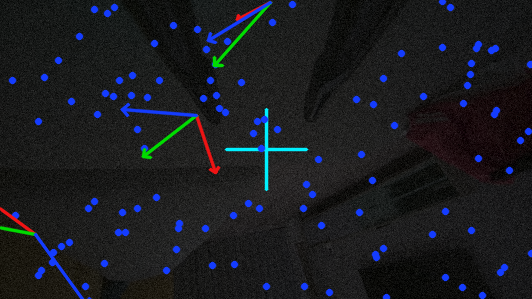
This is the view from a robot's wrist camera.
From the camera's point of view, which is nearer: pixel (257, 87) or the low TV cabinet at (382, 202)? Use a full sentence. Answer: From the camera's viewpoint, the closer of pixel (257, 87) and the low TV cabinet at (382, 202) is pixel (257, 87).
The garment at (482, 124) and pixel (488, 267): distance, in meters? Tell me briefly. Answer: Straight-line distance, the garment at (482, 124) to pixel (488, 267): 2.29 metres.
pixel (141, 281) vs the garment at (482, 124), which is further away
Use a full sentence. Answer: Of pixel (141, 281) and the garment at (482, 124), the more distant from the viewpoint is pixel (141, 281).
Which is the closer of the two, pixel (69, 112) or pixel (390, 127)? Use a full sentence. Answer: Out of pixel (69, 112) and pixel (390, 127), closest to the camera is pixel (69, 112).
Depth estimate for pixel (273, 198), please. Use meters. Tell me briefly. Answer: The distance between the lens and pixel (273, 198) is 2.04 metres.
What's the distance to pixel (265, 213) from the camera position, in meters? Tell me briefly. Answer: The camera sees pixel (265, 213) at a depth of 2.54 metres.
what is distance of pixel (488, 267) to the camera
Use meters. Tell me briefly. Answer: Pixel (488, 267) has a depth from the camera of 1.55 metres.
